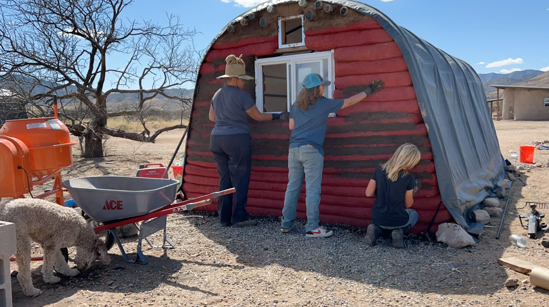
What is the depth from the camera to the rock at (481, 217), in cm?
541.4
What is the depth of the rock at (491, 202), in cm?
628.9
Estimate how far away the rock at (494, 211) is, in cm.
603.5
